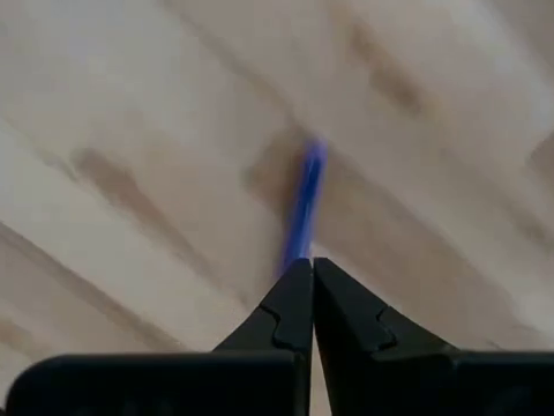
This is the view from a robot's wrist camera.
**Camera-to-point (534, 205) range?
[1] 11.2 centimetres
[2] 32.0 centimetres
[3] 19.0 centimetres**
[3] 19.0 centimetres

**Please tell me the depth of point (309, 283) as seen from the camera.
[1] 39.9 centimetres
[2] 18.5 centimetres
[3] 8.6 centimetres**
[3] 8.6 centimetres

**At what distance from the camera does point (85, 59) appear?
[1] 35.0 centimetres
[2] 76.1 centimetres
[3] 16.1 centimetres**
[3] 16.1 centimetres

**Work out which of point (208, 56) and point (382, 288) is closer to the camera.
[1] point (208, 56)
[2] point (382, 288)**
[1] point (208, 56)

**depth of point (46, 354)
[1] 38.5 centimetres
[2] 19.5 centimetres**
[2] 19.5 centimetres

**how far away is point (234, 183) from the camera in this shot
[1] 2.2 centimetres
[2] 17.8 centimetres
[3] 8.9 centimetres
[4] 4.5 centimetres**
[2] 17.8 centimetres

